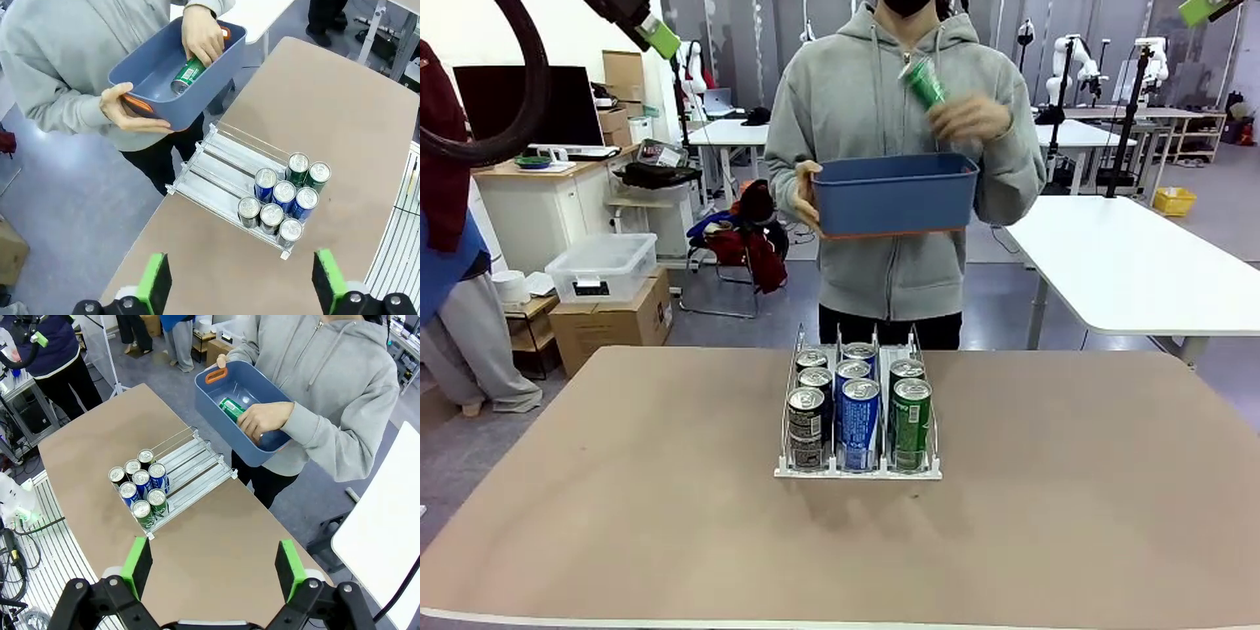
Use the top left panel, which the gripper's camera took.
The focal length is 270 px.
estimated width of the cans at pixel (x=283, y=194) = 5.0 cm
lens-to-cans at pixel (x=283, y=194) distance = 59.2 cm
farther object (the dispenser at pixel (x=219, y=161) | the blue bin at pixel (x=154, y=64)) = The dispenser
